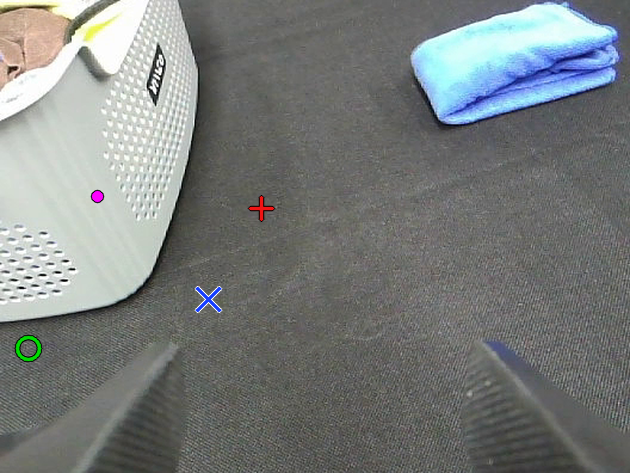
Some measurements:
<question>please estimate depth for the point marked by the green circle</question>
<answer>0.447 m.</answer>
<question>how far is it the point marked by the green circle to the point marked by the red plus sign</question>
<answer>0.209 m or so.</answer>
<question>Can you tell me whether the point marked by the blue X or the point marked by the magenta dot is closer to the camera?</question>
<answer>The point marked by the magenta dot is nearer.</answer>
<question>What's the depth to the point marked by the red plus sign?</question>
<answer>0.508 m or so.</answer>
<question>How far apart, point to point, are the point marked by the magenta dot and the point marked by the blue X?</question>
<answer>~0.116 m</answer>
